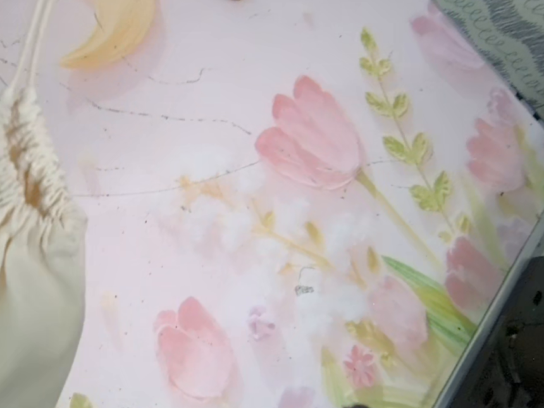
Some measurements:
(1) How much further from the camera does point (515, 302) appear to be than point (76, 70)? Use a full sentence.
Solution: Behind point (76, 70), at a greater camera distance, sits point (515, 302), by 151 mm.
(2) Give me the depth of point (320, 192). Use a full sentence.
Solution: Point (320, 192) has a depth from the camera of 401 mm.
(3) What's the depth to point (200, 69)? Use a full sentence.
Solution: Point (200, 69) lies at roughly 372 mm from the camera.
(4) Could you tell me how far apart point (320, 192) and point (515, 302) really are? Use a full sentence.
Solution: Measured in 3D, the distance from point (320, 192) to point (515, 302) is 204 mm.
